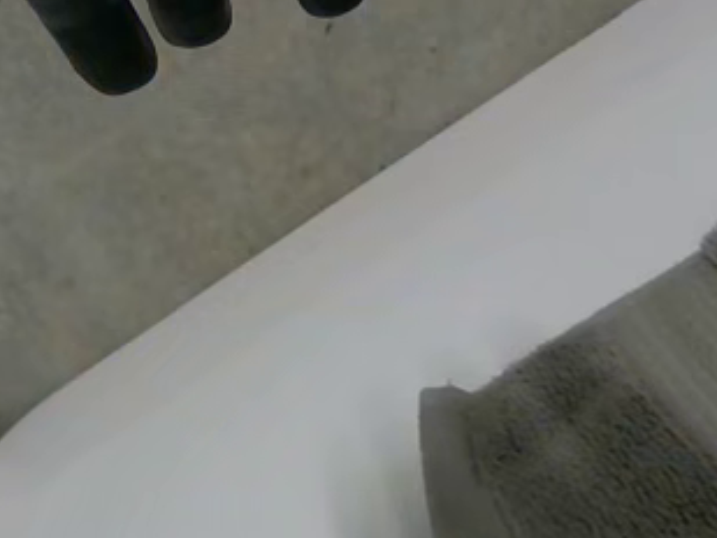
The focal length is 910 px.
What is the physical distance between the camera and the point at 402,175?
1.969 ft

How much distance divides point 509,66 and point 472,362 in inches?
14.17

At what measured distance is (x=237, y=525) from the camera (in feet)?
1.076

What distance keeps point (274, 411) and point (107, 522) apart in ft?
0.291

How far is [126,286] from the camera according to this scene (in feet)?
2.130

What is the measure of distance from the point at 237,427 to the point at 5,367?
31.5 centimetres

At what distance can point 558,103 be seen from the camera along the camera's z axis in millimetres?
537

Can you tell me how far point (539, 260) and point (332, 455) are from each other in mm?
117

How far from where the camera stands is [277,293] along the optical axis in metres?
0.537

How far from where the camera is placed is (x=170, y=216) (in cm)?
63.9

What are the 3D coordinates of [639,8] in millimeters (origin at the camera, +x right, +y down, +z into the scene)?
(192, -179, 613)

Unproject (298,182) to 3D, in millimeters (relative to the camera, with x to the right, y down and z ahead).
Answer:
(-40, -59, 641)

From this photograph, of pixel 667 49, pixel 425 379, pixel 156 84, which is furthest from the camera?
pixel 156 84

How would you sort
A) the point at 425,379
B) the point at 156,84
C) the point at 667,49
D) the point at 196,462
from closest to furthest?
the point at 425,379
the point at 196,462
the point at 667,49
the point at 156,84

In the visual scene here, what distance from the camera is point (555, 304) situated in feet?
1.087

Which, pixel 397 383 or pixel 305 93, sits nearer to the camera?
pixel 397 383

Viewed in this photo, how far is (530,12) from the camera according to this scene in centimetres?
62.6

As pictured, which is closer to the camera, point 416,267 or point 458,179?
point 416,267

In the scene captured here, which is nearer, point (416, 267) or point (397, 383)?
point (397, 383)

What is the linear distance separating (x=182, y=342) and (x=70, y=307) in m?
0.118

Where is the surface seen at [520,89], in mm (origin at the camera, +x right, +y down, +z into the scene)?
(110, -121, 612)

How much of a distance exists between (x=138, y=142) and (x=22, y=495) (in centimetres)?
23.5

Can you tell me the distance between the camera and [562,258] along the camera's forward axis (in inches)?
14.18
